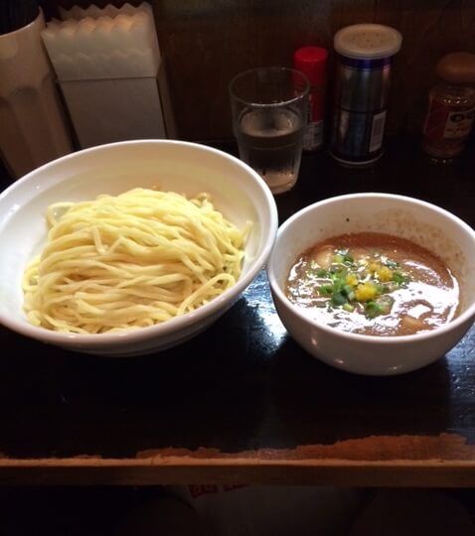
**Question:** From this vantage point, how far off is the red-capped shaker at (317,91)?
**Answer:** 74.4 cm.

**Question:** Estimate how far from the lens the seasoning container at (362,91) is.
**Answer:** 71.9 cm.

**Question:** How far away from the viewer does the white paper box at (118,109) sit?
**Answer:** 74.3 cm.

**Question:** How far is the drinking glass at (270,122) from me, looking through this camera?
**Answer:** 73.3 cm.

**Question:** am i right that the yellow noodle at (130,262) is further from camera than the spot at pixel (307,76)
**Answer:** No.

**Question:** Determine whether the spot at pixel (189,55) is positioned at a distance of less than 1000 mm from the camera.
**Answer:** Yes.

